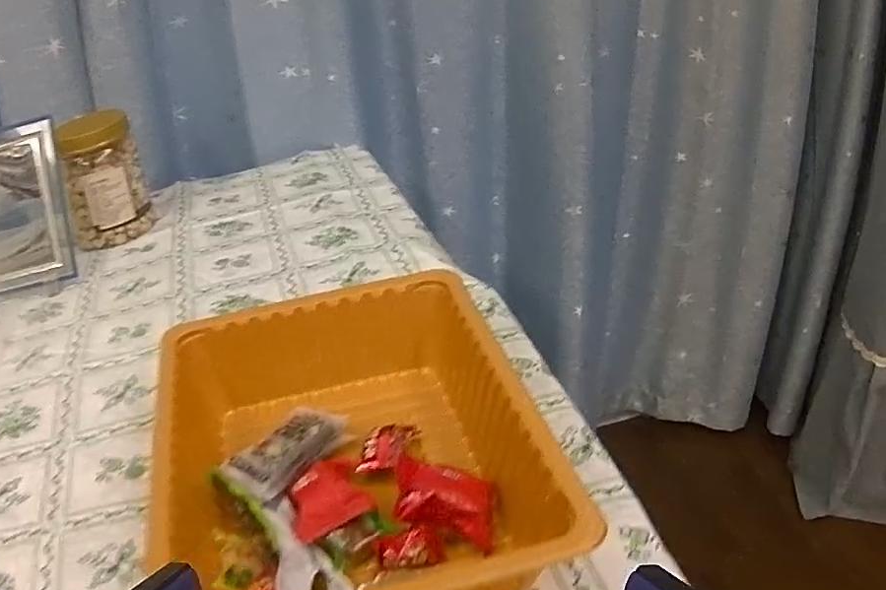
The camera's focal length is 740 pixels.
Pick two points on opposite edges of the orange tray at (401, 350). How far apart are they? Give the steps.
True size ≈ 21.2 cm
Edge pixels: (151, 508), (544, 422)
Size in pixels = √((544 − 151)² + (508 − 422)²) = 402 px
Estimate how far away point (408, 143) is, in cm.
104.6
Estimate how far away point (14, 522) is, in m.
0.45
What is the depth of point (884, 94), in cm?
95.3
